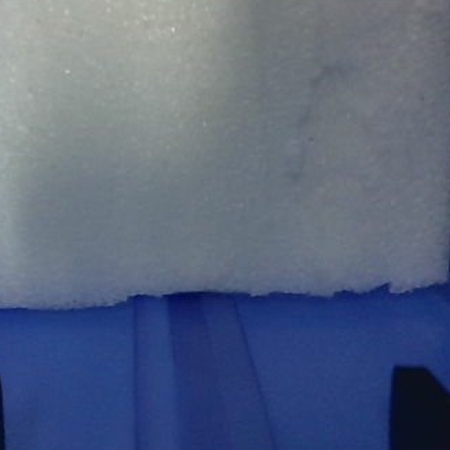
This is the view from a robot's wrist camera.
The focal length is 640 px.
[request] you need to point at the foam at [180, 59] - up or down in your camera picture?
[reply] up
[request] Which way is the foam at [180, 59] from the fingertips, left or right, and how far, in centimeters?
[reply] left 0.1
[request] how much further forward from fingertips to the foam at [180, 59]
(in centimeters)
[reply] 3.9
